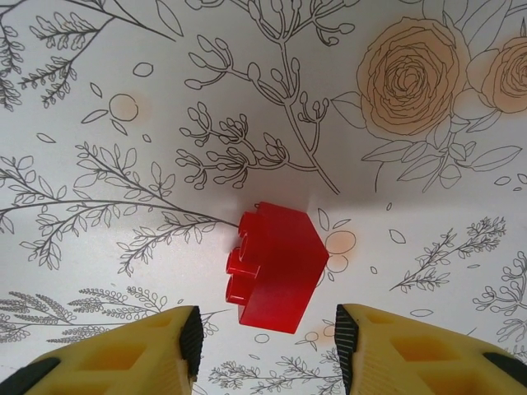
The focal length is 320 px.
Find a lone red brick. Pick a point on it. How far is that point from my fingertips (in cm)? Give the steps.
Where the fingertips would meet: at (270, 319), depth ≈ 9.3 cm
Lone red brick: at (276, 267), depth ≈ 9.3 cm
Forward = object depth - fingertip depth = 9.3 - 9.3 = 0.0 cm
Right of the fingertips ≈ 0.2 cm
Down from the fingertips ≈ -1.5 cm
Distance = sqrt(forward^2 + right^2 + down^2) = sqrt(0.0^2 + 0.2^2 + (-1.5)^2) = 1.5 cm
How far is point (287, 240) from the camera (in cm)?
9.5
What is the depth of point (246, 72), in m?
0.10
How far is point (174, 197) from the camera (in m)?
0.12
